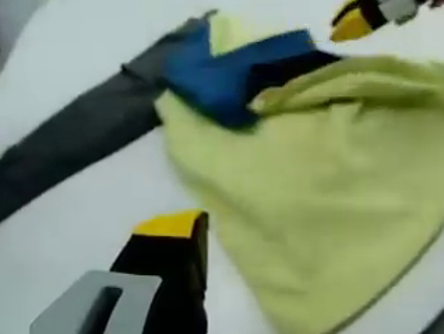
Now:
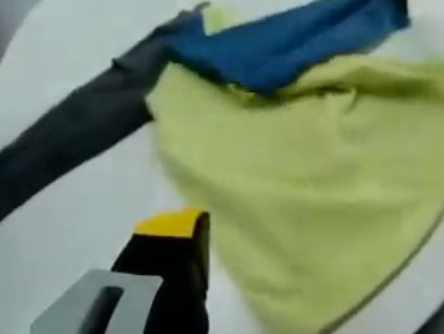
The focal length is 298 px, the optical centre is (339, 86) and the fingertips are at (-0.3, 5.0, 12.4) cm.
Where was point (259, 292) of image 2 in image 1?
[268, 293]
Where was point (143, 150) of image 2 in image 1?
[151, 153]
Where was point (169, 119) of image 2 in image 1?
[178, 124]
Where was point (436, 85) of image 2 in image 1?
[440, 94]
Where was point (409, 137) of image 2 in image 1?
[414, 144]
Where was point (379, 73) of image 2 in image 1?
[384, 82]
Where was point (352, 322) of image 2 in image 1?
[360, 321]
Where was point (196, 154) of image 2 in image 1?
[205, 158]
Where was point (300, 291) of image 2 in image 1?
[309, 292]
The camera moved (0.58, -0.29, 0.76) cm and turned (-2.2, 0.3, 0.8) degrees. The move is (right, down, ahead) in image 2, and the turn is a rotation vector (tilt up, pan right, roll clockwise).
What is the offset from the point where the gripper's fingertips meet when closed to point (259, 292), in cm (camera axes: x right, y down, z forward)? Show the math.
In image 1: (268, 293)
Lens distortion: too large to triangulate
Depth: about 15.2 cm
Right of the camera: about -5.1 cm
Down from the camera: about 13.2 cm
From the fingertips = (right, down, depth) - fingertips = (-5.1, 13.2, 15.2) - (-0.3, 5.0, 12.4) = (-4.8, 8.2, 2.8) cm
Between the fingers? no
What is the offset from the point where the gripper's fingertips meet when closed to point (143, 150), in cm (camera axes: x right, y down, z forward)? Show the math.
In image 1: (151, 153)
Lens distortion: too large to triangulate
Depth: about 22.8 cm
Right of the camera: about -18.2 cm
Down from the camera: about 5.9 cm
From the fingertips = (right, down, depth) - fingertips = (-18.2, 5.9, 22.8) - (-0.3, 5.0, 12.4) = (-17.9, 0.9, 10.4) cm
Between the fingers? no
